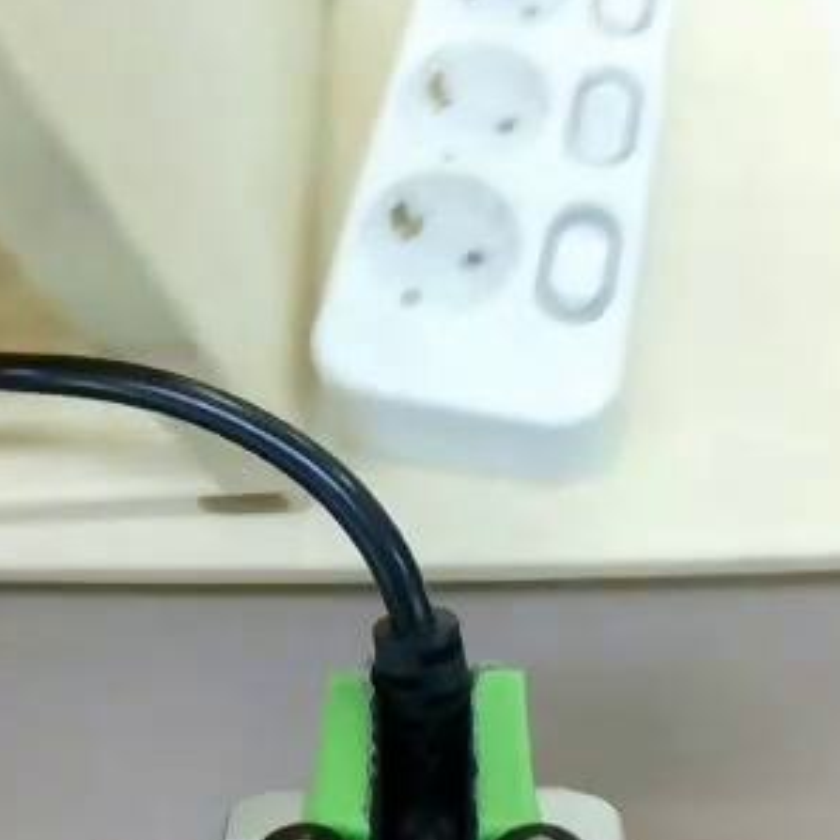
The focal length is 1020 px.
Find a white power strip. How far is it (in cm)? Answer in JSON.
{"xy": [474, 322], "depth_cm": 22.1}
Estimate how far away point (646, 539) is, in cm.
24.2
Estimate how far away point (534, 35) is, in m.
0.248
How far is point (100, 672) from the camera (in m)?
0.303
